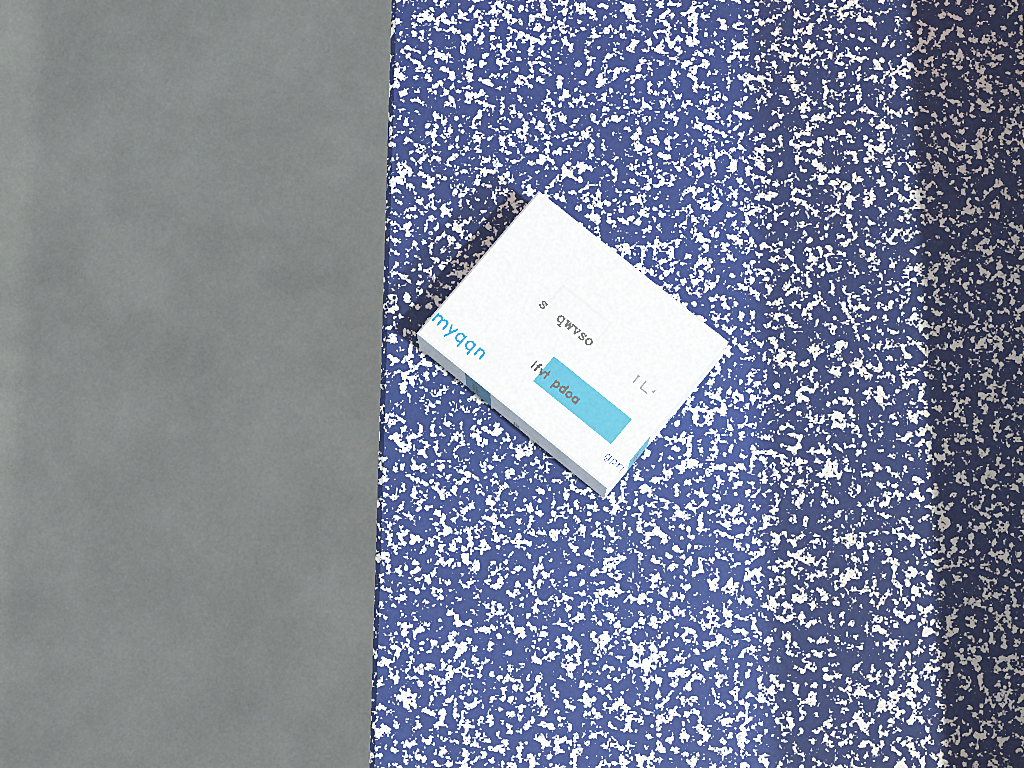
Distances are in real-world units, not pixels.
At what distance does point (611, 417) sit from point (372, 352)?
737mm

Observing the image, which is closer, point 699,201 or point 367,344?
point 699,201

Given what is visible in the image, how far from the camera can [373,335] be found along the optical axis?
1547 mm

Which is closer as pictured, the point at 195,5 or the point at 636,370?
the point at 636,370

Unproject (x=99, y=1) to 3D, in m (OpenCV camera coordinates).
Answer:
(-0.285, -0.265, 1.595)

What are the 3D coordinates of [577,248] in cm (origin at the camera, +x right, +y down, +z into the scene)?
(2.4, -4.9, 83.2)

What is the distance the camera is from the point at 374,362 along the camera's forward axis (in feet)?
5.06

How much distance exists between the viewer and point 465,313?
82.7 cm

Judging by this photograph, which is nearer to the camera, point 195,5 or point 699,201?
point 699,201

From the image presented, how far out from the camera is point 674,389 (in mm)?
821

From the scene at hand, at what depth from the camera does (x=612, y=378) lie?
0.82 meters

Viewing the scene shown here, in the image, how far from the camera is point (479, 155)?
86.6 centimetres

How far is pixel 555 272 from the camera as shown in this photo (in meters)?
0.83

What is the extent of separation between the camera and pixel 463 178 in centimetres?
86.4

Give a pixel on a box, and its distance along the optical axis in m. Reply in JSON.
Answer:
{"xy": [571, 344], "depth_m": 0.825}

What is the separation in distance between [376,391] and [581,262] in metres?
0.72

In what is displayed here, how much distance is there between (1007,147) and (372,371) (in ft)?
2.41

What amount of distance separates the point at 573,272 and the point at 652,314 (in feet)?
0.11
